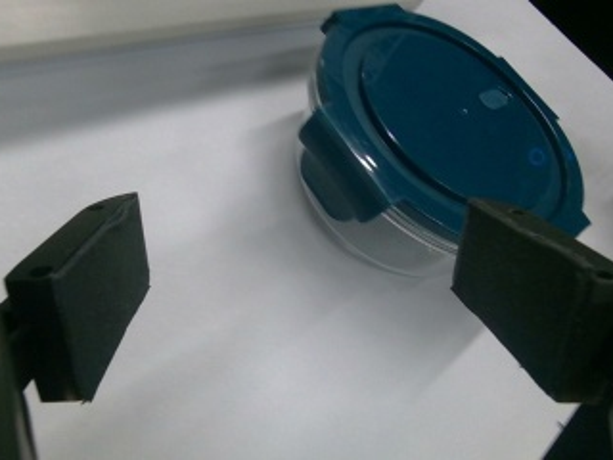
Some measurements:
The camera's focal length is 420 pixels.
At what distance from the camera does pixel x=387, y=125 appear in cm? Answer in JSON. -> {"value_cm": 17.4}
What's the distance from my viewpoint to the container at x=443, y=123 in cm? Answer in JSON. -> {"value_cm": 19.2}
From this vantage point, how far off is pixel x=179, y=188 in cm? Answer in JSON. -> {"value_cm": 19.9}
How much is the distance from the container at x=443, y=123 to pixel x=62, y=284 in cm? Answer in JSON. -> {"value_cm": 17.1}
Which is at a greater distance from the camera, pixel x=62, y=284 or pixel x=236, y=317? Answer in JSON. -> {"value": "pixel x=236, y=317"}
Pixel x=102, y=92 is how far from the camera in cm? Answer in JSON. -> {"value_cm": 20.7}
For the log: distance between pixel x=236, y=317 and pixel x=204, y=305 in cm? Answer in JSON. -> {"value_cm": 1.5}
